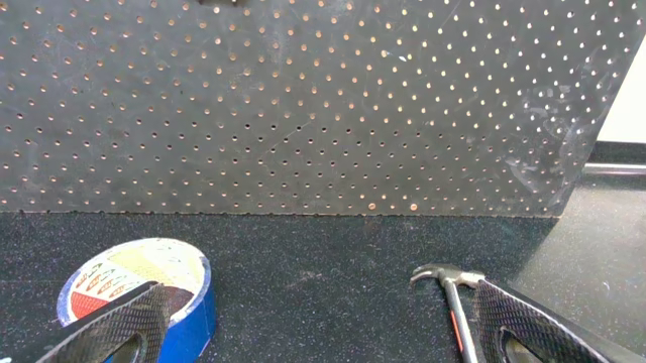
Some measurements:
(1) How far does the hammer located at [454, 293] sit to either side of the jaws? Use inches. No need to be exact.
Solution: right by 4
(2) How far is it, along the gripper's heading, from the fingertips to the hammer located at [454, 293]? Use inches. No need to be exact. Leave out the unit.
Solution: 5
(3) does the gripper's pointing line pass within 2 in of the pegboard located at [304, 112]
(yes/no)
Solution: Yes.
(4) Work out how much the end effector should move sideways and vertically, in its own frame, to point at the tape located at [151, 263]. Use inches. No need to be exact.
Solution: left by 5, down by 4
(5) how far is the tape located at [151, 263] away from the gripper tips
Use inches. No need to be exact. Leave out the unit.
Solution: 8
